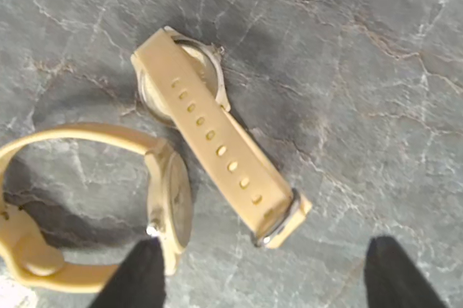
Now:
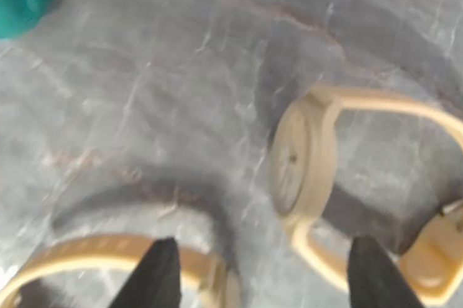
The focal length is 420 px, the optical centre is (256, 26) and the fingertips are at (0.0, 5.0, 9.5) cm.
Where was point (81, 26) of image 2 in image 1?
out of view
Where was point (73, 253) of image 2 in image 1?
[47, 129]
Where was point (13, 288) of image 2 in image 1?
[0, 155]
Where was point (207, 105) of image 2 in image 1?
[161, 25]
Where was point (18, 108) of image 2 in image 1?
[9, 25]
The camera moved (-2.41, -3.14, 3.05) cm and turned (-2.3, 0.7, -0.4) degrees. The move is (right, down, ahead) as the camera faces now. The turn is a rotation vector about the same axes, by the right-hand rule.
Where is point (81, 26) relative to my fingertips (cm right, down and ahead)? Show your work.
In image 1: out of view, so can't triangulate
Depth by eye ≈ 13.3 cm
Right of the camera = (x − centre x) × depth ÷ focal length = (81 − 256) × 13.3 ÷ 420 = -5.5 cm
Down from the camera = (y − centre y) × depth ÷ focal length = (26 − 26) × 13.3 ÷ 420 = 0.0 cm
From the fingertips = (right, down, depth) − fingertips = (-5.5, 0.0, 13.3) − (0.0, 5.0, 9.5) = (-5.5, -5.0, 3.8) cm
Between the fingers? no
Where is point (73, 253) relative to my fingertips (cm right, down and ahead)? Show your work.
In image 1: (47, 129)
Lens distortion: small
Corrected for the turn = (47, 129) rotated by (2.3, -0.7, 0.4) degrees = (42, 110)
Shift in y = 110 − 253 = -143 px
Pixels from centre = 110 − 26 = 84 px
Depth = (focal length × move down − pixels from centre × move ahead) ÷ shift = (420 × (-3.14) − 84 × 3.05) ÷ (-143) = (-1318.8 − 256.2) ÷ (-143) = -1575 ÷ (-143) = 11.0 cm
Right of the camera ≈ -4.8 cm
Down from the camera ≈ 5.6 cm
From the fingertips = (right, down, depth) − fingertips = (-4.8, 5.6, 11.0) − (0.0, 5.0, 9.5) = (-4.8, 0.6, 1.5) cm
Between the fingers? maybe
